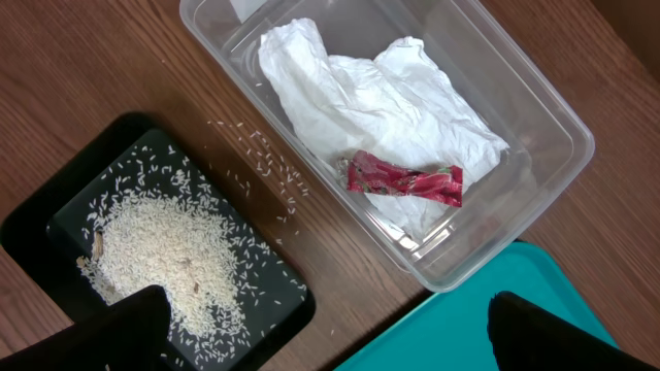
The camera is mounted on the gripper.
Estimate how far from the lens the black tray at pixel column 62, row 206 is.
1: 13.9 in
2: 27.6 in
3: 54.7 in
1

At what distance from the camera does the surface at column 500, row 206 appear?
1: 3.0 in
2: 1.4 in
3: 6.5 in
4: 14.2 in
4

i need the depth for the surface at column 256, row 156
1: 7.9 in
2: 14.3 in
2

So is the surface at column 639, row 166 further from the camera than 7 in, would you say?
1: Yes
2: No
1

What's the depth of the surface at column 513, row 137 in this frame?
1: 9.2 in
2: 6.0 in
3: 14.1 in
3

The surface at column 616, row 321 is how far from the camera?
1: 23.1 in
2: 14.9 in
2

Distance from camera to the surface at column 503, row 281: does it exceed 20 in?
1: No
2: Yes
1

